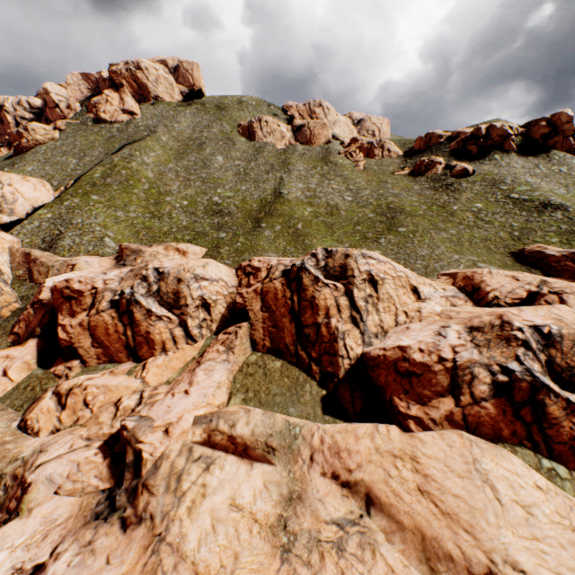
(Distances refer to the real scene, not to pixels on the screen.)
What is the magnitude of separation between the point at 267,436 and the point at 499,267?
32.4 m

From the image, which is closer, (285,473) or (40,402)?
(285,473)

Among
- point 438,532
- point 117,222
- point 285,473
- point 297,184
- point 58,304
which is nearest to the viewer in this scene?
point 438,532

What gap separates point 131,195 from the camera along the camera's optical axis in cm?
5244

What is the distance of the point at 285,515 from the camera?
14305 mm

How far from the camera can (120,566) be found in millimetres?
12703

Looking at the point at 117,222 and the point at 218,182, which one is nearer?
the point at 117,222

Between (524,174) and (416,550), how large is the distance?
60.3m

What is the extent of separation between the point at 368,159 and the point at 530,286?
51.5 metres

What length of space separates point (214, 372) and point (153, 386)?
507cm

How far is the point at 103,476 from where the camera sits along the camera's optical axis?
57.1 feet

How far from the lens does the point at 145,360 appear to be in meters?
26.0

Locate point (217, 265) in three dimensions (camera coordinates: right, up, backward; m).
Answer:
(-7.67, 2.42, -31.66)

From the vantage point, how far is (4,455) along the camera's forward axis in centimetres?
1912

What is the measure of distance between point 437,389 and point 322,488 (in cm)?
925

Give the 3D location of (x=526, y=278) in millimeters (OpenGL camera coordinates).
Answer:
(22142, 876, -26688)

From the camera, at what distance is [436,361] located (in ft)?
62.3

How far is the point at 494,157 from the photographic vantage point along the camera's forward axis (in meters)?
53.8

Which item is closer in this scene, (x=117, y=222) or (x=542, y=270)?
(x=542, y=270)

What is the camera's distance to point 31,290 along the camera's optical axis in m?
35.3

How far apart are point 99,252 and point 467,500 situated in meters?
46.3

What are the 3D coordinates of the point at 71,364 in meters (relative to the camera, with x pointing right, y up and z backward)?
(-19.36, -6.88, -25.77)

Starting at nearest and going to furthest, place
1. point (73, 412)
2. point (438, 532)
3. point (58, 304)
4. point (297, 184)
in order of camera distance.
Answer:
point (438, 532) < point (73, 412) < point (58, 304) < point (297, 184)
